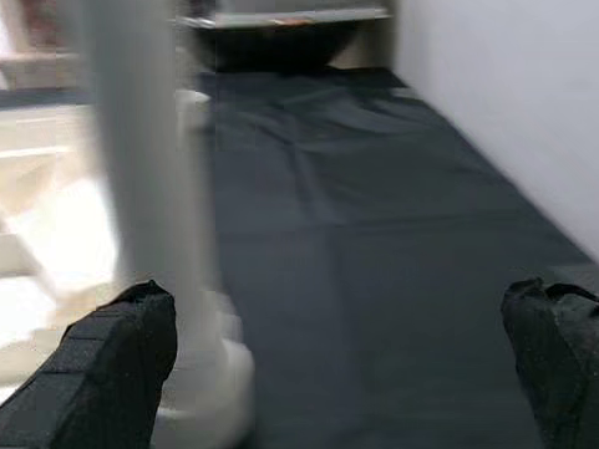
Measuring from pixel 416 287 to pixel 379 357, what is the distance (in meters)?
0.07

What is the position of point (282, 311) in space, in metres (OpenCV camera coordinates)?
(-0.011, 0.053, 0.306)

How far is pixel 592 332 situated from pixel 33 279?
351 millimetres

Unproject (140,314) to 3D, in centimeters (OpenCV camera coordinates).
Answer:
(-2.7, 1.5, 8.6)

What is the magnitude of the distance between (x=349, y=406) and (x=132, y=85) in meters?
0.18

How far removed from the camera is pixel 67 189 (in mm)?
449

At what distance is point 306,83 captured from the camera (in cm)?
80.9

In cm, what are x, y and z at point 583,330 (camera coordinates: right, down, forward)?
(4.4, 1.6, 7.8)

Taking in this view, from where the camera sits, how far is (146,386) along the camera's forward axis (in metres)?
0.09

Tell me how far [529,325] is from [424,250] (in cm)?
28.5

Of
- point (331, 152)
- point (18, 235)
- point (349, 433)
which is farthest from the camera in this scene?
point (331, 152)

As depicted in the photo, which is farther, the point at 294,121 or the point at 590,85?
the point at 294,121

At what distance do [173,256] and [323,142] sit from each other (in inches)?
16.59

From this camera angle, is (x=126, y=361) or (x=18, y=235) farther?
(x=18, y=235)

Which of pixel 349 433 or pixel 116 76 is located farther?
pixel 349 433

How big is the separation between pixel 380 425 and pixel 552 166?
31.0 centimetres

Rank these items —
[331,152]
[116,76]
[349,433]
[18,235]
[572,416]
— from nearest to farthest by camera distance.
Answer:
[572,416], [116,76], [349,433], [18,235], [331,152]

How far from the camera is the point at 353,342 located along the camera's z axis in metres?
0.28

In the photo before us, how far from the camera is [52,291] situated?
293 millimetres

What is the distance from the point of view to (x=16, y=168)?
48.1cm

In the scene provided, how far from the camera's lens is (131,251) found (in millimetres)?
170

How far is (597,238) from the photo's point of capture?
0.38 metres

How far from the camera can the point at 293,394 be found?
0.25m
